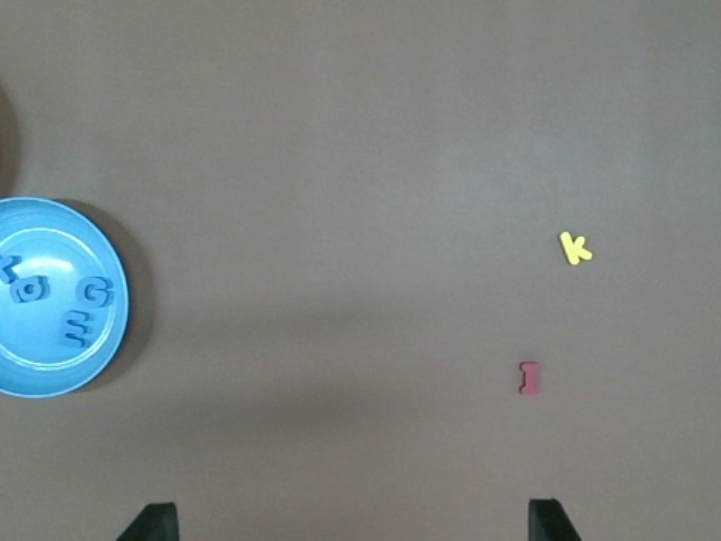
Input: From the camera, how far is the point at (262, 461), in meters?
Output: about 0.609 meters
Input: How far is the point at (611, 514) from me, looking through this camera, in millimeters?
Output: about 579 millimeters
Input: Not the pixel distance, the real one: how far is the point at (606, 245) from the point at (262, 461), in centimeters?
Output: about 40.8 centimeters
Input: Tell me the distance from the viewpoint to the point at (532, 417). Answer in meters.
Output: about 0.582 meters
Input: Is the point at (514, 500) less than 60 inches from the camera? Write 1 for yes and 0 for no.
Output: 1
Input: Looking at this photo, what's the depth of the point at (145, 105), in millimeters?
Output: about 605 millimeters
